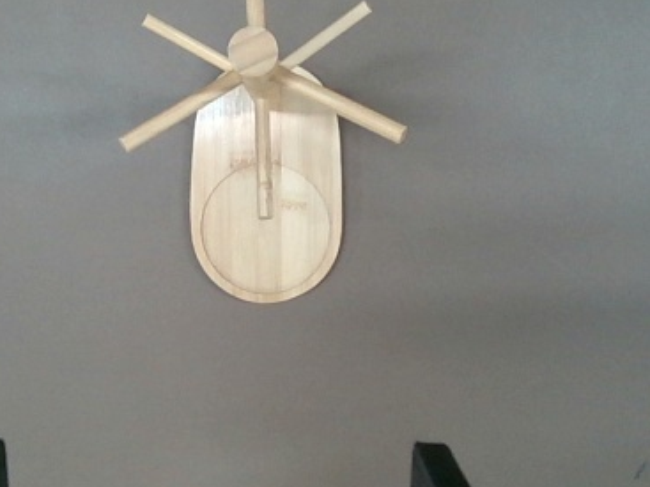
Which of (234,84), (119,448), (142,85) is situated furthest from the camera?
(119,448)

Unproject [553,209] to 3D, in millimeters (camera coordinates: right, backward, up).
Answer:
(206, -649, 31)

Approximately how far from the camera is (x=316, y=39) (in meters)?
0.46

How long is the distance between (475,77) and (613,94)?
124 millimetres

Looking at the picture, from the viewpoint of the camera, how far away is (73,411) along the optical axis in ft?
2.12

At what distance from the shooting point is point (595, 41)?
631 millimetres

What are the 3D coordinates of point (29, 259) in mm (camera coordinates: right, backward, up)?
(-279, -624, -15)

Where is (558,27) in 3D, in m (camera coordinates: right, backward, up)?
(0.206, -0.627, 0.192)

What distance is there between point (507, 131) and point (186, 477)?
44.4 cm

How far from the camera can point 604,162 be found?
2.118ft

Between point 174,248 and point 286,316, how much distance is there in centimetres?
12.2

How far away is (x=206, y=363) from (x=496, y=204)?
30.8 centimetres

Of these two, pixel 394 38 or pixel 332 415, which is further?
pixel 332 415

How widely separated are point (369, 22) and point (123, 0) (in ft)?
0.73

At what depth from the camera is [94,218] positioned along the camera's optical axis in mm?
622

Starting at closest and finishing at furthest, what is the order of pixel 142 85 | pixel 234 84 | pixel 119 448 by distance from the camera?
1. pixel 234 84
2. pixel 142 85
3. pixel 119 448

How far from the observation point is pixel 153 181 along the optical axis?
621 mm

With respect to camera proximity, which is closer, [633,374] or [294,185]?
[294,185]

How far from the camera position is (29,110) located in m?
0.60

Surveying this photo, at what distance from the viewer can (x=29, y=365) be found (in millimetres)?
638

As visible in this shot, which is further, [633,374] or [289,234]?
[633,374]

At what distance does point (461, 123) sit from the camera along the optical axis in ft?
2.08

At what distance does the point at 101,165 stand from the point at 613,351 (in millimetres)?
506
